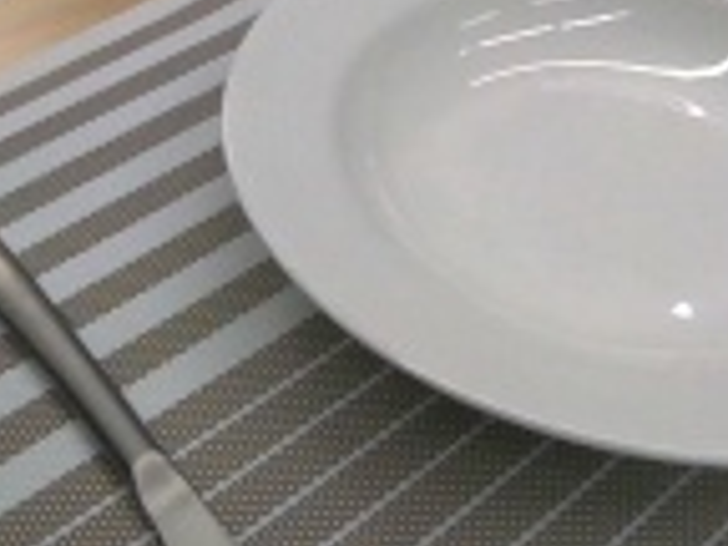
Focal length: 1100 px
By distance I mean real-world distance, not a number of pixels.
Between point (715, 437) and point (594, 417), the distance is 2 centimetres.
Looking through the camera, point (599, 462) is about 26 centimetres away.
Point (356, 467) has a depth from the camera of 25 centimetres.
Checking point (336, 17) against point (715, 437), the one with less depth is point (715, 437).
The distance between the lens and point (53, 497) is 24 centimetres.
